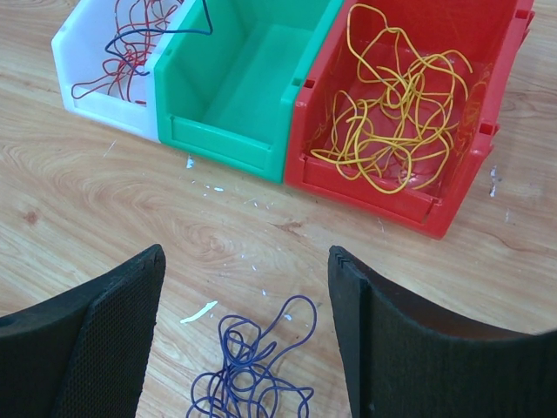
Figure out whether the green plastic bin located at (x=231, y=74) lies left or right of the hand. left
Along the gripper's pointing direction, would the small white plastic bin located at (x=82, y=38) lie beyond a 18 cm advance? yep
how far is the hand from the red plastic bin located at (x=473, y=26) at the finger tips
(Unit: cm) ~26.7 cm
